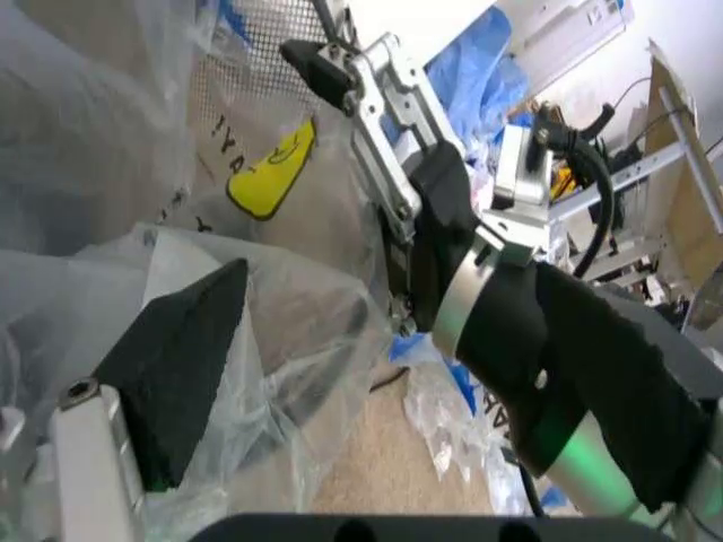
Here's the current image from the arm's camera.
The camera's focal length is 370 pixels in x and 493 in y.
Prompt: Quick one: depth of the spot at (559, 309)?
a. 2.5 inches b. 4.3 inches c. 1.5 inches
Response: b. 4.3 inches

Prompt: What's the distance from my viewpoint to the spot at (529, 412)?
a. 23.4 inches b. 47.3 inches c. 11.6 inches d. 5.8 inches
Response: d. 5.8 inches

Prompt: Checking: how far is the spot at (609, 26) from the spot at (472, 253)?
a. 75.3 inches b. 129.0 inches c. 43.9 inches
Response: b. 129.0 inches

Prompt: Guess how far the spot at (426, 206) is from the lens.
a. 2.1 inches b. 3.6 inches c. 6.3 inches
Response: c. 6.3 inches

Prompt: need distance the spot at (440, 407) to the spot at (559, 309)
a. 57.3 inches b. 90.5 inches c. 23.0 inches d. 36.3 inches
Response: c. 23.0 inches

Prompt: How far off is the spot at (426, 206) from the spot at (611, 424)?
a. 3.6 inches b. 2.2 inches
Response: a. 3.6 inches

